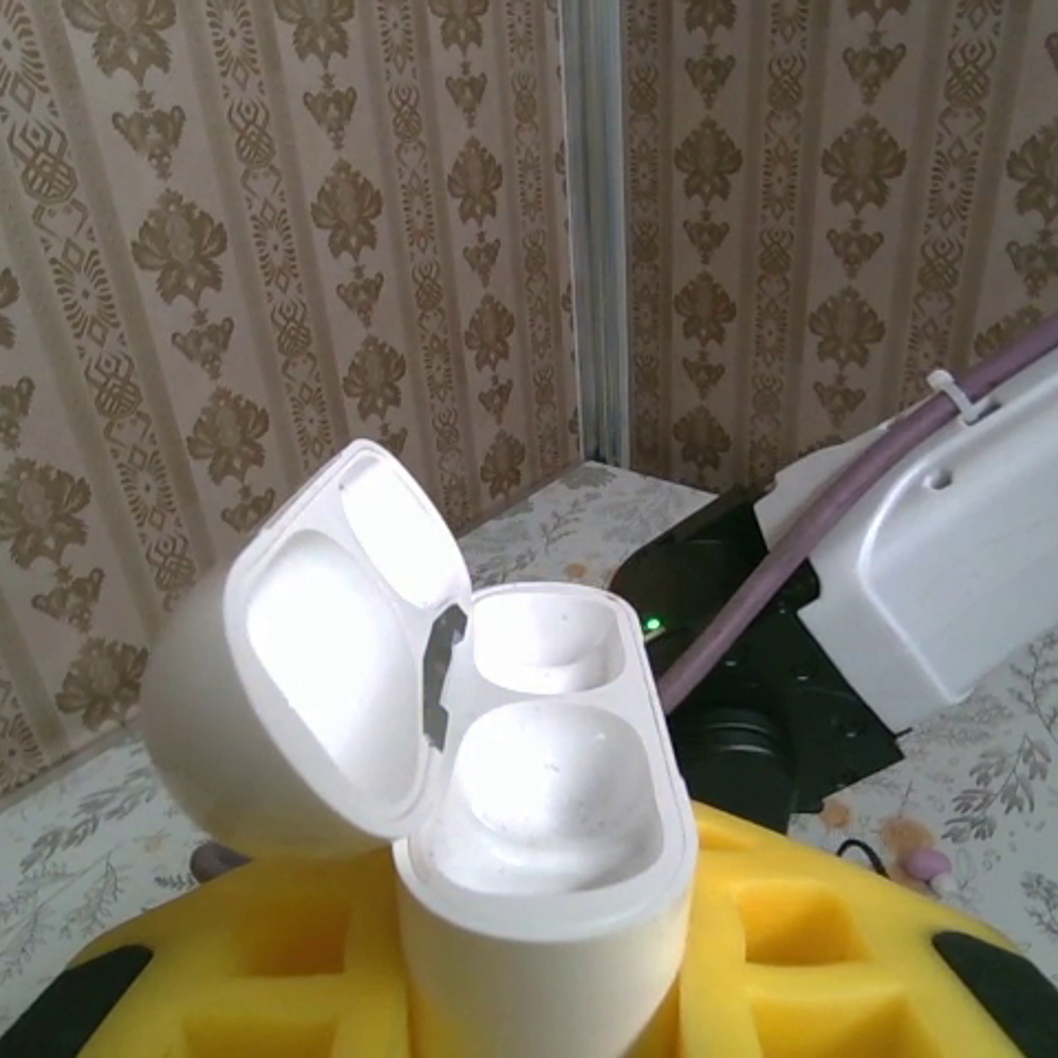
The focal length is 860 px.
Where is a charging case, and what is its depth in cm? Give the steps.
Pixel: (347, 704)
Edge pixels: (246, 547), (673, 977)
Size in the image = √((673 − 246)² + (977 − 547)²) = 606 px
Actual size ≈ 4.1 cm
Depth = focal length × actual size / size in the image = 860 × 4.1 / 606 = 5.8 cm
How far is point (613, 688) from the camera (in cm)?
7.9
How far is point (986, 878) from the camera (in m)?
0.439
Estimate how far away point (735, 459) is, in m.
0.883
